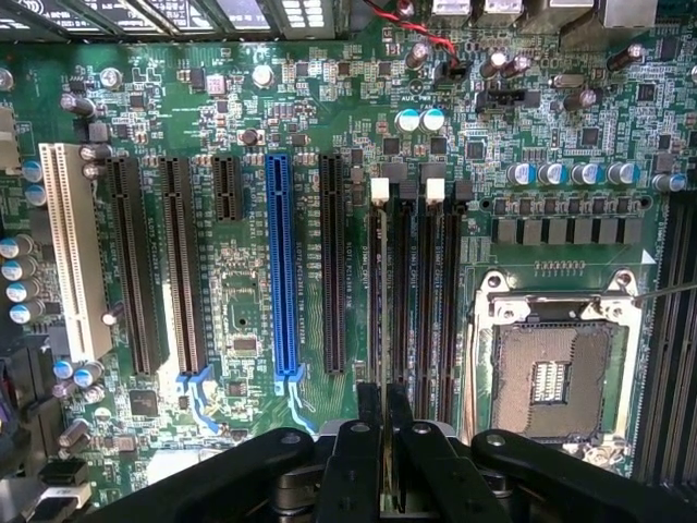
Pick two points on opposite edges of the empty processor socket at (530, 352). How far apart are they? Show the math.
Physical size ≈ 7.6 cm
Endpoints: (470, 349), (635, 359)
Size in pixels = √((635 − 470)² + (359 − 349)²) = 165 px
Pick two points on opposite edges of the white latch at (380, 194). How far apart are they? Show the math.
Physical size ≈ 1.0 cm
Endpoints: (380, 178), (380, 205)
Size in pixels = 205 − 178 = 27 px
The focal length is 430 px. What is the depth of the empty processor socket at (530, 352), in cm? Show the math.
Depth = focal length × physical size ÷ size in pixels = 430 × 7.6 ÷ 165 = 19.8 cm
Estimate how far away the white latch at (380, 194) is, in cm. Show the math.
Depth = focal length × physical size ÷ size in pixels = 430 × 1.0 ÷ 27 = 15.9 cm
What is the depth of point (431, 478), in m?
0.083
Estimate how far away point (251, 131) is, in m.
0.168
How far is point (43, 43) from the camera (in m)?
0.162
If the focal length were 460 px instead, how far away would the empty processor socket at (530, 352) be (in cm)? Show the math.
Depth = focal length × physical size ÷ size in pixels = 460 × 7.6 ÷ 165 = 21.2 cm
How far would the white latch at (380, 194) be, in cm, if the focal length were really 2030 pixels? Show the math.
Depth = focal length × physical size ÷ size in pixels = 2030 × 1.0 ÷ 27 = 75.2 cm
